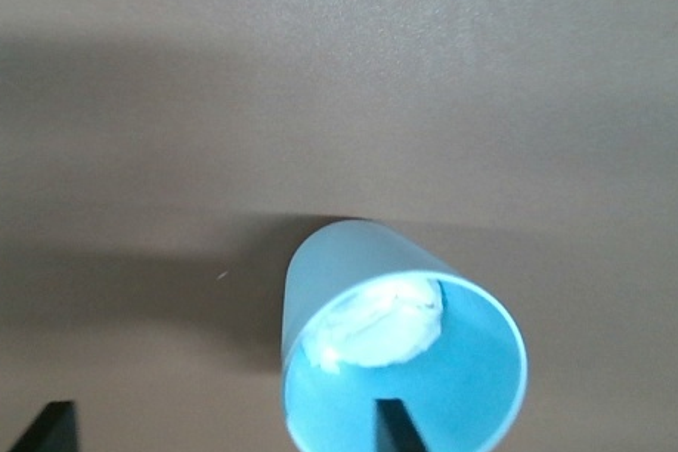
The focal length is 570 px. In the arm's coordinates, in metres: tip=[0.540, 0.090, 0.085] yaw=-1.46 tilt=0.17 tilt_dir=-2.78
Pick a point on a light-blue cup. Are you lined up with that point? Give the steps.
Light-blue cup: at (463, 383)
Spot straight below the gripper: (229, 289)
Error right in the image ≈ 0.086 m
Error up in the image ≈ -0.018 m
Image right, in the arm's axes = (cos(yaw), sin(yaw)) = (cos(-1.46), sin(-1.46)) = (0.111, -0.994)
Image up, in the arm's axes = (-sin(yaw), cos(yaw)) = (0.994, 0.111)
Move = error right × image right + error up × image up = 0.086 × (0.111, -0.994) + (-0.018) × (0.994, 0.111) = (-0.008, -0.087) m
Target = tip + move = (0.540, 0.090) + (-0.008, -0.087) = (0.532, 0.003) m
Length of the move = √((-0.008)² + (-0.087)²) = 0.087 m
Lined up (within 0.02 m)? 0.087 ≥ 0.02, so no
